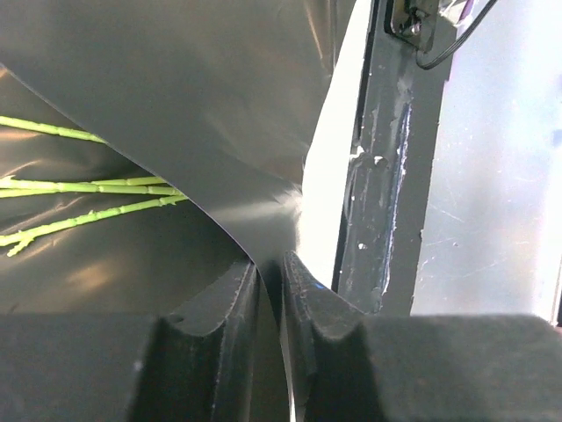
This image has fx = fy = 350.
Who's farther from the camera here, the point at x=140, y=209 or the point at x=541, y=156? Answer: the point at x=541, y=156
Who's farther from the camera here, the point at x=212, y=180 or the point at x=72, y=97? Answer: the point at x=212, y=180
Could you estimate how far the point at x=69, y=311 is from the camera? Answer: 222 millimeters
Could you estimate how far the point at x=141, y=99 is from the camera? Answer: 234 millimeters
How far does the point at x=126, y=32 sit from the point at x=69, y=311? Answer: 185 millimeters
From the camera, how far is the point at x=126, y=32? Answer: 223 millimeters
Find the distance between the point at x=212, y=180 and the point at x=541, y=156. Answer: 561 millimeters
